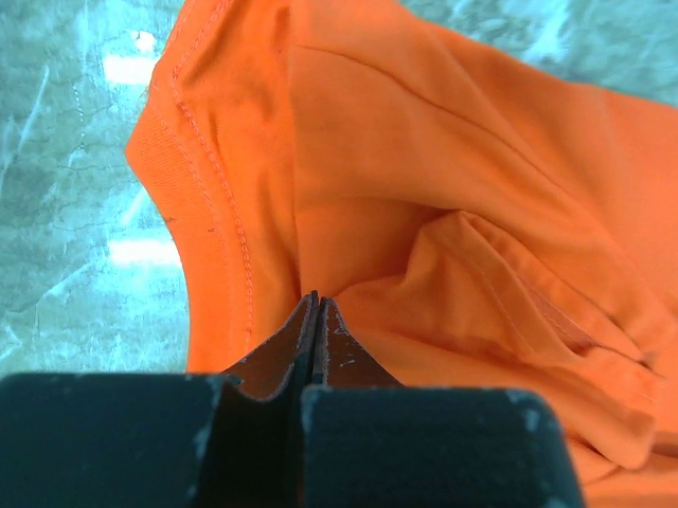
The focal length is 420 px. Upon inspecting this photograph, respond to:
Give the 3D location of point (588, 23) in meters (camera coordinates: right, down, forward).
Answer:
(0.093, -0.086, 0.152)

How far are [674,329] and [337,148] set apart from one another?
7.11 inches

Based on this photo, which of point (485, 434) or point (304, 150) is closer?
point (485, 434)

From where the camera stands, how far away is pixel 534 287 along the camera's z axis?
6.97 inches

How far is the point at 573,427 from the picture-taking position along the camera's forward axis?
0.636ft

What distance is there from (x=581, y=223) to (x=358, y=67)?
11.2 centimetres

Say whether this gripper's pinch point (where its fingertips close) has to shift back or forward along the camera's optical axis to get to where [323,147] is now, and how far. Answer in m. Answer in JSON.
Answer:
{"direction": "back", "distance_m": 0.024}

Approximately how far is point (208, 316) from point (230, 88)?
0.091m

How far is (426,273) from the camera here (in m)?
0.164

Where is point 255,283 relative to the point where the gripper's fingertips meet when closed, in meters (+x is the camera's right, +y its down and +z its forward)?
(-0.027, -0.007, 0.018)

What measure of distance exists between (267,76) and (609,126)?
129 mm

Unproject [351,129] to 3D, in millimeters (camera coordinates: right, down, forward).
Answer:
(4, -38, 122)

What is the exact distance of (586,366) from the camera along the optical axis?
0.624 ft

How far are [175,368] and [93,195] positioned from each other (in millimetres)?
82

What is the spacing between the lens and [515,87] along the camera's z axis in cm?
14.6

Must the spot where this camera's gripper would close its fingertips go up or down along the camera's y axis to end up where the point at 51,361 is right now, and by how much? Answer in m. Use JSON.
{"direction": "down", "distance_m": 0.028}

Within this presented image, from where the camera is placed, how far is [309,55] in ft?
0.343

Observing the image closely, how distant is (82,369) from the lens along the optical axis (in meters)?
0.181

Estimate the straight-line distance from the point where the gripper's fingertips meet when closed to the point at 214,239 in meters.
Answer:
0.050

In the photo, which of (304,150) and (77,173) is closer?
(304,150)

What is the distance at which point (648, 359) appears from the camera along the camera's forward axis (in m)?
0.197

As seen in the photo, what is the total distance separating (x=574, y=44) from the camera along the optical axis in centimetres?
15.4

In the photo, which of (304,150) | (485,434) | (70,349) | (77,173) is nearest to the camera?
(485,434)

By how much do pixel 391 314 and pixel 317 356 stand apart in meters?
0.080

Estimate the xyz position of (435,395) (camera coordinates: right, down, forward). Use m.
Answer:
(0.008, 0.011, 0.033)

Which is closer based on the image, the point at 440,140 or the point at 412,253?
the point at 440,140

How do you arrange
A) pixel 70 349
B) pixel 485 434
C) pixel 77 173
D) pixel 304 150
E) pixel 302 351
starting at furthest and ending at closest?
pixel 70 349
pixel 77 173
pixel 304 150
pixel 302 351
pixel 485 434
